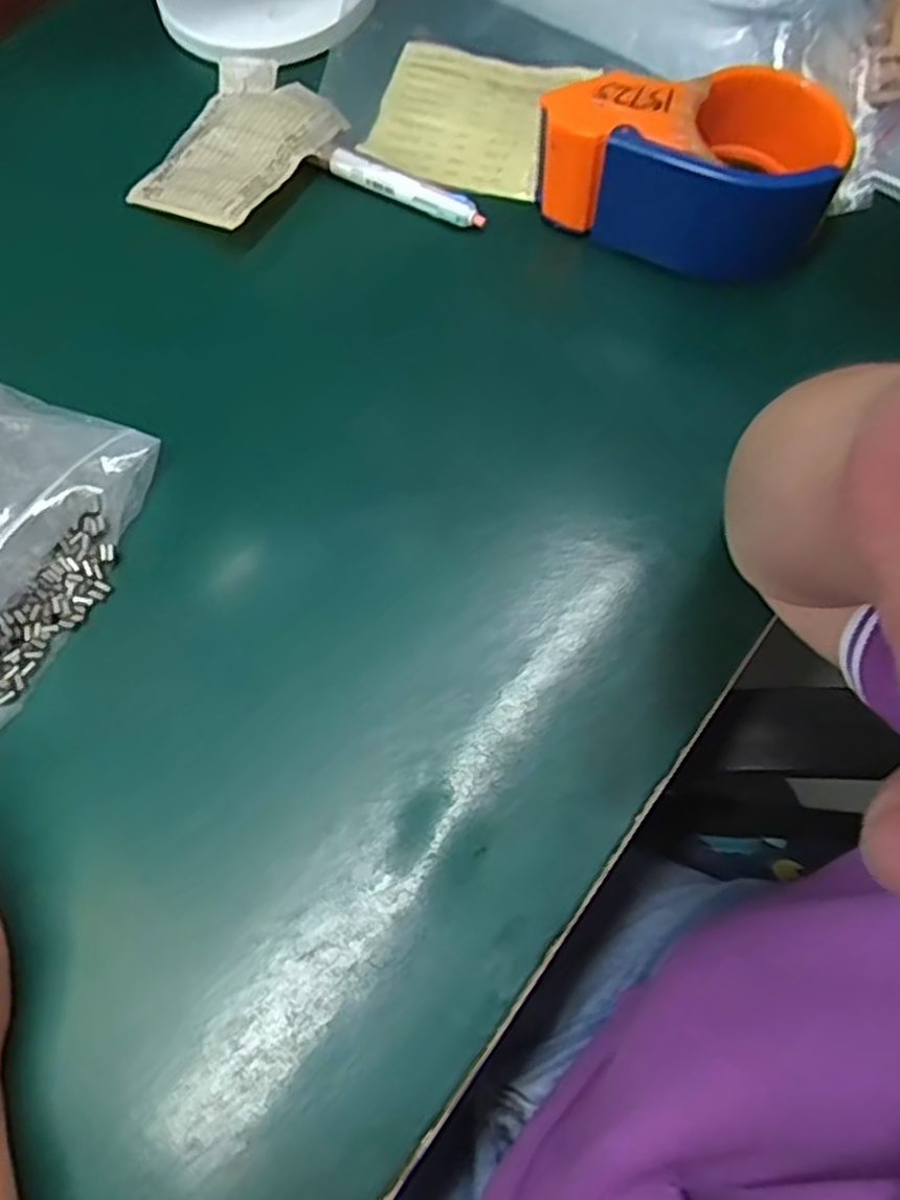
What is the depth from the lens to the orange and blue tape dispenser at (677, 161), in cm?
38.5
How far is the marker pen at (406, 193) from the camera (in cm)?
42.2
